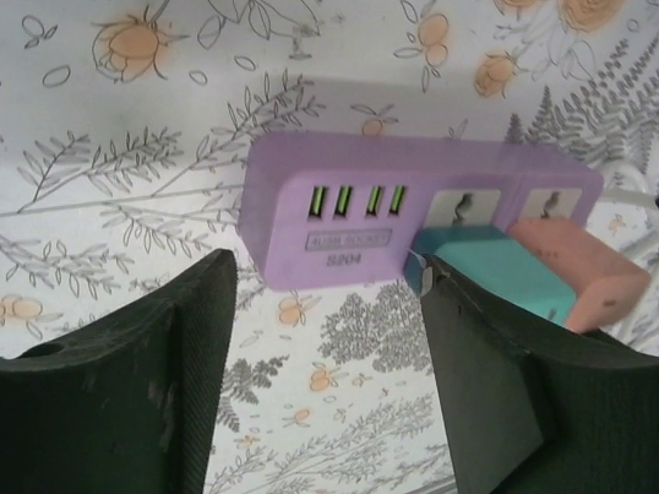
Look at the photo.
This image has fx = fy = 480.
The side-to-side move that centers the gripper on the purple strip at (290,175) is 1 cm left.
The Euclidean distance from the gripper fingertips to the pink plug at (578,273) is 10 cm.
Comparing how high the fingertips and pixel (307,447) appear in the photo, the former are higher.
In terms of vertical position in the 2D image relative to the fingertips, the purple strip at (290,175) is further up.
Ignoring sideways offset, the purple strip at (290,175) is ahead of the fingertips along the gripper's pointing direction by 2 cm.
